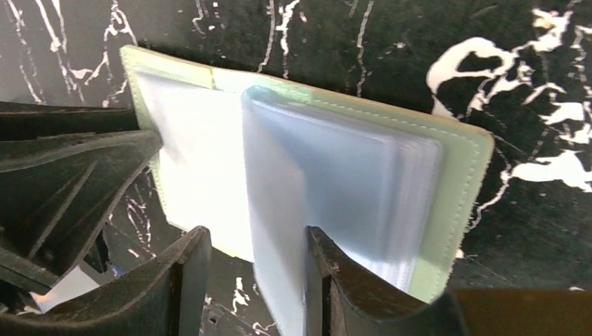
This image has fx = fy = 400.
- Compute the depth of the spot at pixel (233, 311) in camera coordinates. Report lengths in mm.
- About 265 mm from the camera.
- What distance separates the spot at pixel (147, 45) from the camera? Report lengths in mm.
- Roughly 178 mm.
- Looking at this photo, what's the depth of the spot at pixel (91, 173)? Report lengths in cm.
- About 17.0 cm from the camera.
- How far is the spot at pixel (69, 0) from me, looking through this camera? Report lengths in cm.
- The camera is 19.2 cm from the spot at pixel (69, 0).
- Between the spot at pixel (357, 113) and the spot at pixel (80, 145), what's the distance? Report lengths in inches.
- ~4.3 in
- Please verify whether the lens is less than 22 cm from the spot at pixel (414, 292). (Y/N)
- Y
